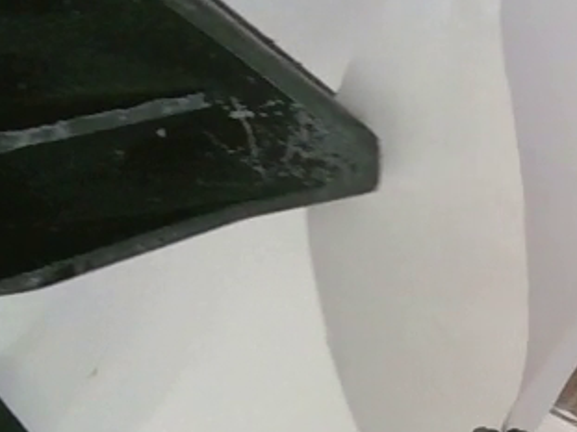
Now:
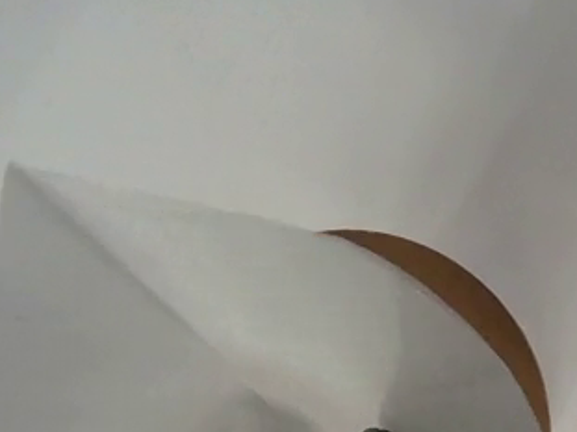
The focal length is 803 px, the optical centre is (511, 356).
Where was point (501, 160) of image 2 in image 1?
out of view
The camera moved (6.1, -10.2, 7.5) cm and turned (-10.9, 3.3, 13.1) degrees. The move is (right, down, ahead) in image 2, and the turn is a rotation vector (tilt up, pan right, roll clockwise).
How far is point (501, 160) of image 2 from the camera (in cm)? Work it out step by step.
In image 1: out of view, so can't triangulate
Depth by eye ≈ 33.6 cm
